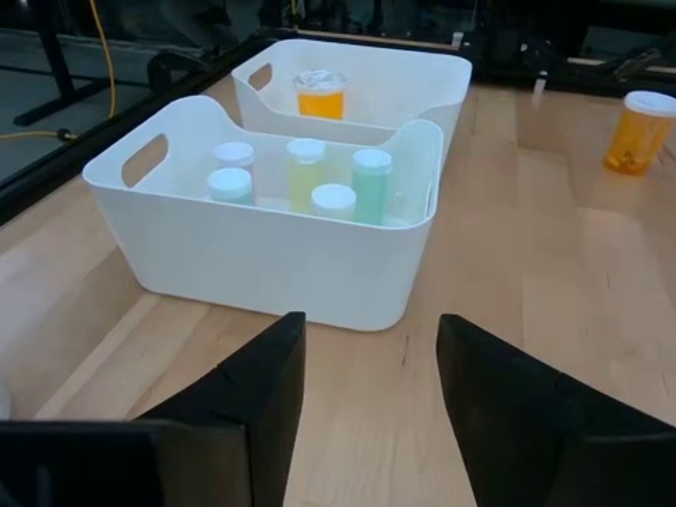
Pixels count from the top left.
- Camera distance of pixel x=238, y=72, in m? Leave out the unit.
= 0.393
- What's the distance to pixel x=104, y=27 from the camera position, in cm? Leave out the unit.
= 317.1
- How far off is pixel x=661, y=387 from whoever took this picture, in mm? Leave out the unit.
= 245
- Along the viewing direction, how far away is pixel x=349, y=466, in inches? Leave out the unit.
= 8.1
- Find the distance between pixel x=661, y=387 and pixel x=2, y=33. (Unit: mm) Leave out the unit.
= 4621
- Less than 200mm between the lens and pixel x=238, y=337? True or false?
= false
